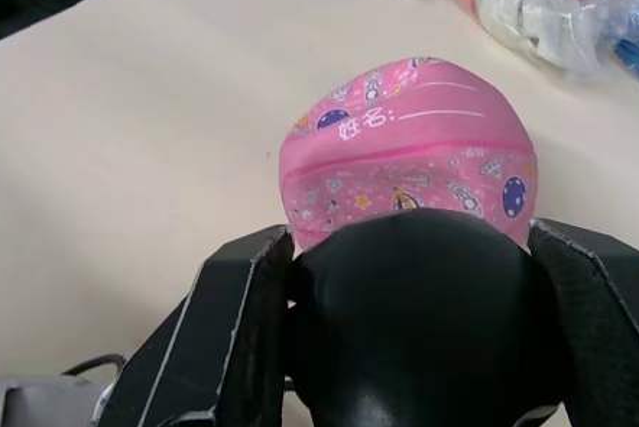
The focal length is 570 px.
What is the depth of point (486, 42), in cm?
60.5
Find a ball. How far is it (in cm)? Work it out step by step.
Position in the image: (406, 159)
Edges: (280, 154), (534, 149)
Span in pixels = √((534 − 280)² + (154 − 149)²) = 254 px
Real span ≈ 15.9 cm
Distance from the camera = focal length × real span / span in pixels = 570 × 15.9 / 254 = 35.7 cm
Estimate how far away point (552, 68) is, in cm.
57.1
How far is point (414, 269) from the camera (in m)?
0.084
